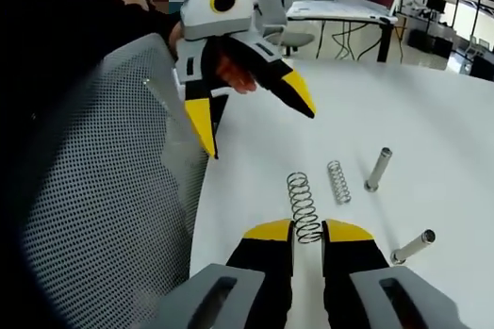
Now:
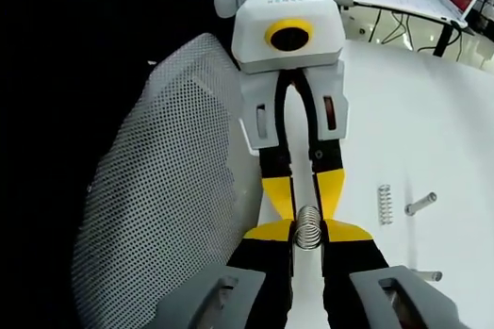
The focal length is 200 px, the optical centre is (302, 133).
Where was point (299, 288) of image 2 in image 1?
hidden
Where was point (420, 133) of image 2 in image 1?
[367, 118]
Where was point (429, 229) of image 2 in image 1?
[401, 201]
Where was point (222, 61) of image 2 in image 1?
[164, 57]
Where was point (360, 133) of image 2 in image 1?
[302, 124]
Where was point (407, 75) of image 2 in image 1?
[348, 78]
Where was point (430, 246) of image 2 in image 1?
[409, 219]
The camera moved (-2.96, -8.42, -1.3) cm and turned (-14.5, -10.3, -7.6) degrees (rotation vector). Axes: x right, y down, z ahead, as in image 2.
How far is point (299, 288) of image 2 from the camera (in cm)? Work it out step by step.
Match in image 1: hidden, so can't triangulate
Depth by eye ~ 17.5 cm
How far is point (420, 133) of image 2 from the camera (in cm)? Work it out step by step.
Match in image 1: (367, 118)
Lens distortion: too large to triangulate
Depth by eye ~ 29.8 cm
